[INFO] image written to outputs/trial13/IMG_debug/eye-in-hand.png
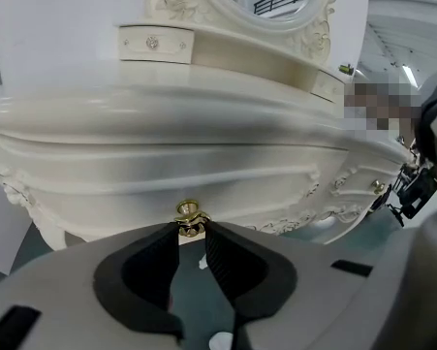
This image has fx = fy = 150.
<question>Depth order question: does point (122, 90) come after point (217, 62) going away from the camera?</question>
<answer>No</answer>
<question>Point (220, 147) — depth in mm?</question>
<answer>102 millimeters</answer>
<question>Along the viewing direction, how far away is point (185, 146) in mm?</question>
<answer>93 millimeters</answer>
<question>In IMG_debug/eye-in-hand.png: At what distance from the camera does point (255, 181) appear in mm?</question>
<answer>132 millimeters</answer>
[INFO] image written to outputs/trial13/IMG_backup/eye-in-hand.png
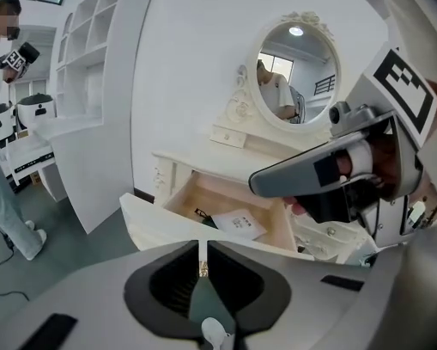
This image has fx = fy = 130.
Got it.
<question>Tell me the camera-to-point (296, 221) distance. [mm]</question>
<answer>403 millimeters</answer>
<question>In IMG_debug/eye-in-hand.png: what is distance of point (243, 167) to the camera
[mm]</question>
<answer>120 millimeters</answer>
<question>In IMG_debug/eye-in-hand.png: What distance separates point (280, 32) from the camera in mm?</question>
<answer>324 millimeters</answer>
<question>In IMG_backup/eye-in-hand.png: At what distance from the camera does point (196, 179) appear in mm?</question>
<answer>459 millimeters</answer>
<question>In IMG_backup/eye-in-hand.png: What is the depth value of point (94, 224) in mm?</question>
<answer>697 millimeters</answer>
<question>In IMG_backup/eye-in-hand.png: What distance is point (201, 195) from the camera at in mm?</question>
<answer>453 millimeters</answer>
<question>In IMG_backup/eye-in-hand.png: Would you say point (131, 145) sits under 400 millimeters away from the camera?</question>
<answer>No</answer>
